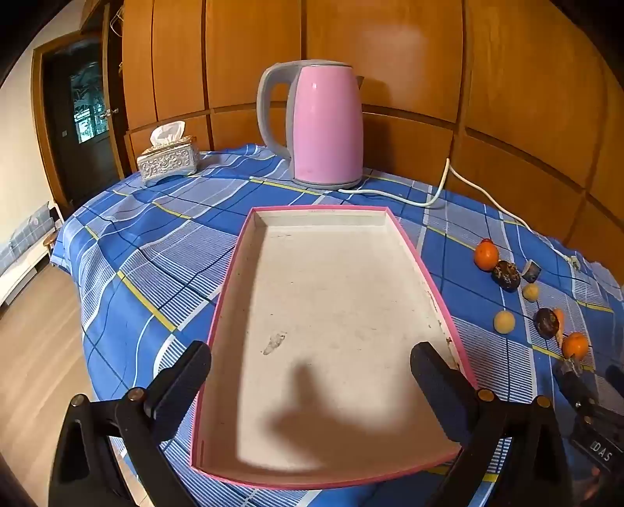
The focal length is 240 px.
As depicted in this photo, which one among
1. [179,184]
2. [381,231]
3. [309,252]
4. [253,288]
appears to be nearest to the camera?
[253,288]

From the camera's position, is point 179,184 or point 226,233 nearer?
point 226,233

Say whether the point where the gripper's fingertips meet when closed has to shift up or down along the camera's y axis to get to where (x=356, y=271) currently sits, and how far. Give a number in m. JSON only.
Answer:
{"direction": "up", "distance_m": 0.035}

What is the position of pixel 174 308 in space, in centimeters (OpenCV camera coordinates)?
(-13.7, 3.7, 21.4)

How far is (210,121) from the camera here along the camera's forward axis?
0.66 m

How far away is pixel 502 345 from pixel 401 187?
360mm

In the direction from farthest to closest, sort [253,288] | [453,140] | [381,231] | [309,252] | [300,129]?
[453,140]
[300,129]
[381,231]
[309,252]
[253,288]

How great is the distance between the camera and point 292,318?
0.680ft

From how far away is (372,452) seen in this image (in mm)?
121

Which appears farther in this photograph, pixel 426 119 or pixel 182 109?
pixel 182 109

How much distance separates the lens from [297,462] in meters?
0.12

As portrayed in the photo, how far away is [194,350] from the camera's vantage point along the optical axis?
89mm

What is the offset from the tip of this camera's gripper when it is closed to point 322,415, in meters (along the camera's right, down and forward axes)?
(0.009, 0.064, 0.013)

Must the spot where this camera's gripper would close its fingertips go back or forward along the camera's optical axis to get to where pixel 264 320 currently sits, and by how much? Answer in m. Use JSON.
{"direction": "forward", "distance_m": 0.074}

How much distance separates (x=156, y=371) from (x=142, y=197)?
1.557ft

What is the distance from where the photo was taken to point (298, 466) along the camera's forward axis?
0.12 meters

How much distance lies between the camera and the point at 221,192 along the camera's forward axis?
0.43 metres

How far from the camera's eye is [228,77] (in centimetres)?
52.5

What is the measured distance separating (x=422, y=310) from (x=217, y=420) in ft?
0.65

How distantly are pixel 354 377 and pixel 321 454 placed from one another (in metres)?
0.06

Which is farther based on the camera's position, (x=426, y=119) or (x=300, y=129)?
(x=426, y=119)

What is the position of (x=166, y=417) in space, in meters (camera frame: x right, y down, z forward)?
(-0.047, 0.048, 0.057)

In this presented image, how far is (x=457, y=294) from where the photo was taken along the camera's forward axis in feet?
0.76

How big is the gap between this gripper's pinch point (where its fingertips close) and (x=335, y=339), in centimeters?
6.8

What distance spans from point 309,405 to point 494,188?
0.57 metres

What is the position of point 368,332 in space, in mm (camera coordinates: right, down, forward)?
(50, 52, 196)

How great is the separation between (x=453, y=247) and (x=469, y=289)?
0.08 metres
